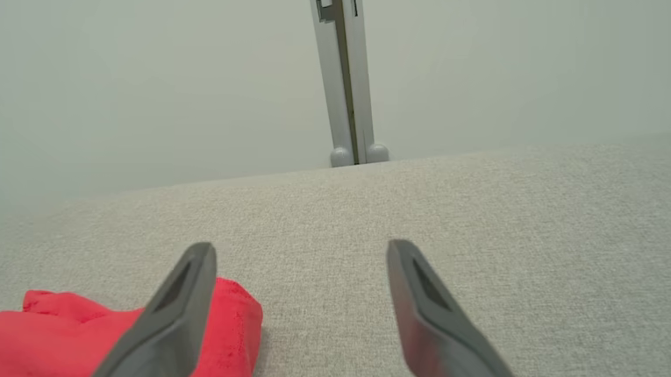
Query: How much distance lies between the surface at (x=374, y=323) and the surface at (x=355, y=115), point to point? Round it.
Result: 24 in
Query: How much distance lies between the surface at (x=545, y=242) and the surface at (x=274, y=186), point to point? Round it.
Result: 10 in
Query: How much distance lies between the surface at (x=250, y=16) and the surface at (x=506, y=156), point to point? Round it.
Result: 20 in
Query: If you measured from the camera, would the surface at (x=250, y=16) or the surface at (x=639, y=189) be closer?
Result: the surface at (x=639, y=189)
